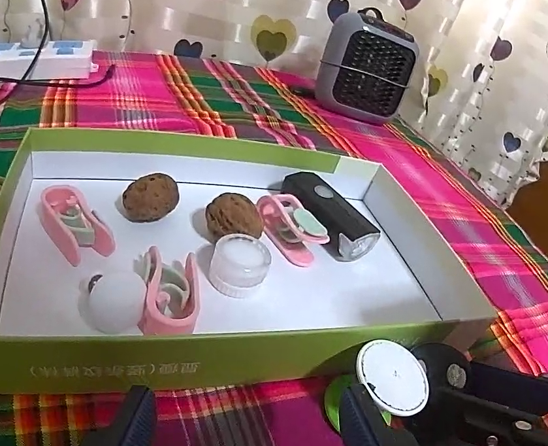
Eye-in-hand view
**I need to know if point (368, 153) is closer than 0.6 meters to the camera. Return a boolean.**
true

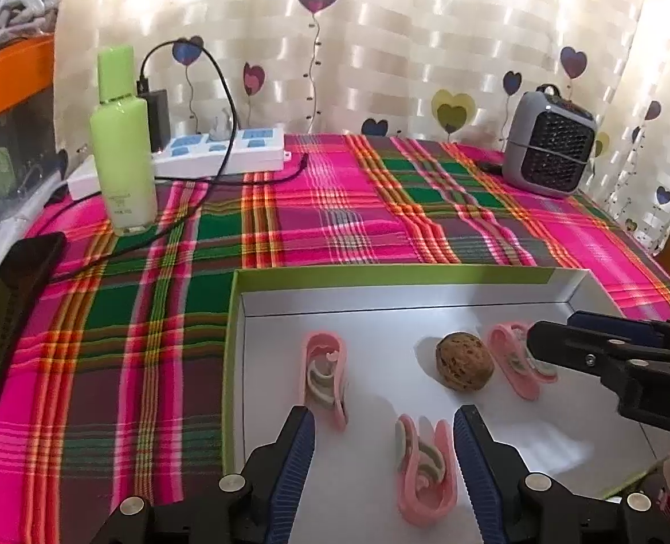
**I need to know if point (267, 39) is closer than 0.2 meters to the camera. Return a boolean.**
false

